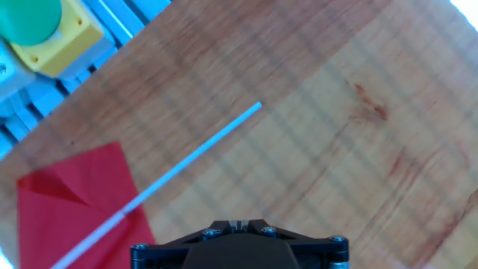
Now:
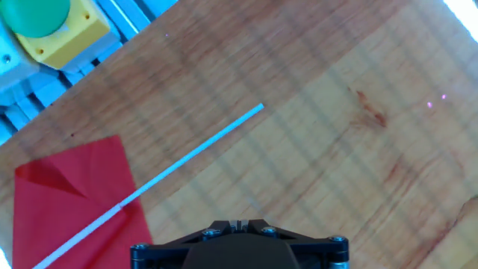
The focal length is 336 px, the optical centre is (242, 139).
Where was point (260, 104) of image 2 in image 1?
[258, 103]
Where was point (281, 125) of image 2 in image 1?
[280, 126]
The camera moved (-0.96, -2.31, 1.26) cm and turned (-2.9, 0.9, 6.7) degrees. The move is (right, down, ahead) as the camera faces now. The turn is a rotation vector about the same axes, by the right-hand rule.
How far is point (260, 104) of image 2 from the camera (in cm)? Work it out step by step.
Same point in image 1: (258, 103)
Lens distortion: small
Without the rotation = (258, 103) rotated by (2.9, -0.9, -6.7) degrees = (247, 84)
Parallax in y = 84 - 104 = -20 px
Pixels from centre = 84 - 139 = -55 px
Depth = (focal length · move down - pixels from centre · move ahead) / parallax = (336 · (-2.31) - (-55) · 1.26) / (-20) = (-776.16 - (-69.3)) / (-20) = -706.86 / (-20) = 35.3 cm
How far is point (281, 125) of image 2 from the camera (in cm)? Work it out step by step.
Same point in image 1: (280, 126)
Lens distortion: small
Without the rotation = (280, 126) rotated by (2.9, -0.9, -6.7) degrees = (272, 105)
Parallax in y = 105 - 125 = -20 px
Pixels from centre = 105 - 139 = -34 px
Depth = (focal length · move down - pixels from centre · move ahead) / parallax = (336 · (-2.31) - (-34) · 1.26) / (-20) = (-776.16 - (-42.84)) / (-20) = -733.32 / (-20) = 36.7 cm
